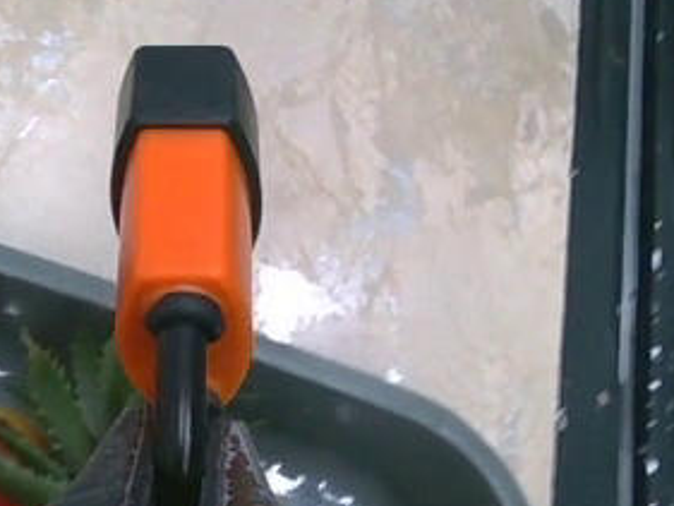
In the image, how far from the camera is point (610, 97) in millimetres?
447

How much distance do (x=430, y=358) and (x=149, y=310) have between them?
0.835ft

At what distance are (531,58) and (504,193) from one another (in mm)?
70

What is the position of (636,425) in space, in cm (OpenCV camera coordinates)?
(12.2, 7.1, 39.5)

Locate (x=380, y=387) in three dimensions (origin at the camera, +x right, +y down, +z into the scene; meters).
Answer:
(0.013, 0.041, 0.289)

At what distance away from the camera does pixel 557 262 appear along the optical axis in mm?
405

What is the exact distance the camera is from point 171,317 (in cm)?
12.2

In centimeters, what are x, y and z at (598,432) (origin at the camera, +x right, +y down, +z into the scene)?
(10.5, 7.3, 38.8)

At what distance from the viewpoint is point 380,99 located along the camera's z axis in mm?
398

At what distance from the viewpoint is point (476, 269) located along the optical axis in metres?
0.39

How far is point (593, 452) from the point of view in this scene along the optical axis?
1.261 ft

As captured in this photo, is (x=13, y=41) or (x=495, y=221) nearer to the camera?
(x=13, y=41)

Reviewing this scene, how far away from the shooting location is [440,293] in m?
0.38

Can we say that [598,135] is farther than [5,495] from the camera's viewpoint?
Yes

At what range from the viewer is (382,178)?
1.266ft

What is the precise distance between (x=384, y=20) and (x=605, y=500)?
8.60 inches

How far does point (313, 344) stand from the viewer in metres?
0.35

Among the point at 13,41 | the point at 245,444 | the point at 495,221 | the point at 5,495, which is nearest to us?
the point at 245,444

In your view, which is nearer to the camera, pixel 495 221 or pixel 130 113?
pixel 130 113

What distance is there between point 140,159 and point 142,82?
16 mm

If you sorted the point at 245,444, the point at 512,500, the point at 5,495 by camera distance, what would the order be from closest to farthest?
the point at 245,444 → the point at 5,495 → the point at 512,500

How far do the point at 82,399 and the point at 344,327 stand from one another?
5.20 inches

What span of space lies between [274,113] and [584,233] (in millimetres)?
145
